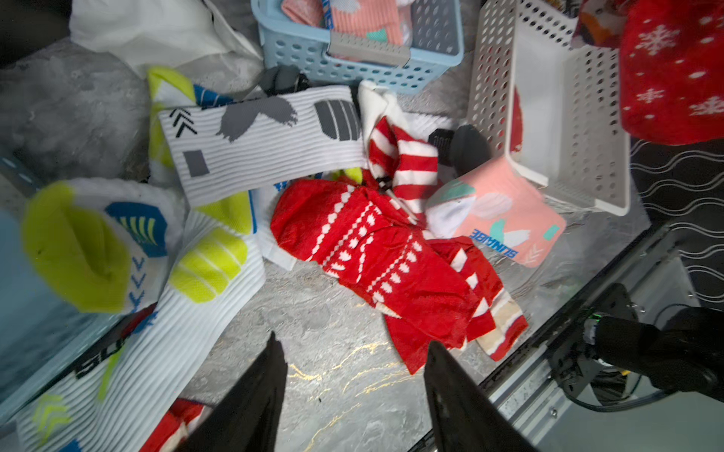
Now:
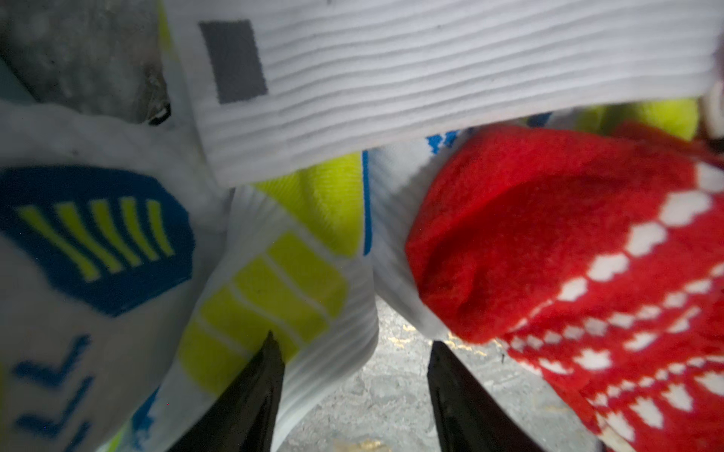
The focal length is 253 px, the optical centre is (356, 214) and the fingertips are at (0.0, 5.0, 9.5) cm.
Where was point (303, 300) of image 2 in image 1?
[228, 255]
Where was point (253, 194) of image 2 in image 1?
[199, 214]
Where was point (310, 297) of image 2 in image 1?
[231, 253]
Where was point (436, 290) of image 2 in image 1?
[283, 239]
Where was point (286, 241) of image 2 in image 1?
[219, 230]
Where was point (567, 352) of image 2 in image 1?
[336, 256]
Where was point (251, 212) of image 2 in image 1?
[199, 221]
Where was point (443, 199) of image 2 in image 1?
[282, 206]
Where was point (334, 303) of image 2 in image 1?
[242, 257]
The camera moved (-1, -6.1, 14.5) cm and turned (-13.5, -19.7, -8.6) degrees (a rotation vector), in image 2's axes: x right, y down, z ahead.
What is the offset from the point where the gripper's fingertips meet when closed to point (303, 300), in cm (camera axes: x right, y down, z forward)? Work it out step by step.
In image 1: (228, 255)
Lens distortion: small
With the camera's turn undone = (228, 255) rotated by (13.5, 19.7, 8.6) degrees = (325, 182)
Disparity in y = 182 − 300 = -118 px
Pixels from centre = 182 − 214 = -32 px
Depth = (focal length × move down − pixels from centre × move ahead) ÷ disparity = (253 × (-6.1) − (-32) × 14.5) ÷ (-118) = (-1543.3 − (-464)) ÷ (-118) = -1079.3 ÷ (-118) = 9.1 cm
Right of the camera ≈ -1.9 cm
Down from the camera ≈ 2.9 cm
Offset = (right, down, depth) − fingertips = (-1.9, 2.9, 9.1) − (0.0, 5.0, 9.5) = (-1.9, -2.1, -0.4) cm
Between the fingers? no
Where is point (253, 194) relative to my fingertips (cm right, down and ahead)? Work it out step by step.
In image 1: (199, 214)
Lens distortion: small
With the camera's turn undone = (199, 214) rotated by (13.5, 19.7, 8.6) degrees = (304, 142)
Disparity in y = 142 − 194 = -52 px
Pixels from centre = 142 − 214 = -72 px
Depth = (focal length × move down − pixels from centre × move ahead) ÷ disparity = (253 × (-6.1) − (-72) × 14.5) ÷ (-52) = (-1543.3 − (-1044)) ÷ (-52) = -499.3 ÷ (-52) = 9.6 cm
Right of the camera = (x − centre x) × depth ÷ focal length = (253 − 356) × 9.6 ÷ 253 = -3.9 cm
Down from the camera = (y − centre y) × depth ÷ focal length = (194 − 214) × 9.6 ÷ 253 = -0.8 cm
Offset = (right, down, depth) − fingertips = (-3.9, -0.8, 9.6) − (0.0, 5.0, 9.5) = (-3.9, -5.8, 0.1) cm
Between the fingers? no
